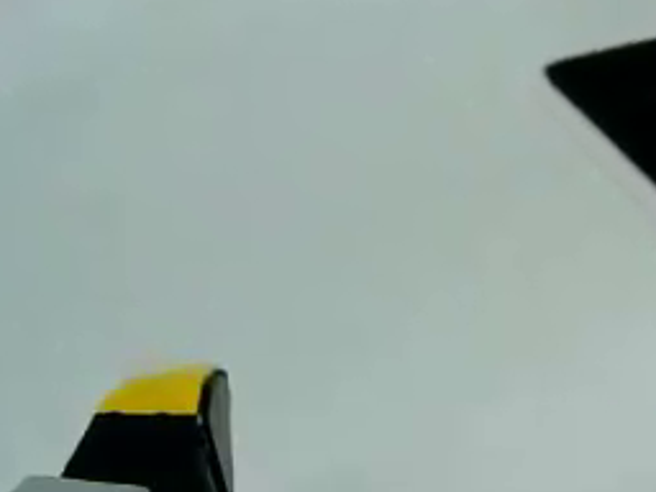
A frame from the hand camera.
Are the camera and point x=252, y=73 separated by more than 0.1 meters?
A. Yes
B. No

A

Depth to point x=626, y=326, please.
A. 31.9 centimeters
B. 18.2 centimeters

B

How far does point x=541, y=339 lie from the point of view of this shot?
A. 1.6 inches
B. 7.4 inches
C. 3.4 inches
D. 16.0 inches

B

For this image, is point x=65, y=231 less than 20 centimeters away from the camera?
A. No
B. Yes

A

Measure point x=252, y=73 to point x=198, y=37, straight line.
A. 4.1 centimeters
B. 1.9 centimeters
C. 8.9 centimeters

C

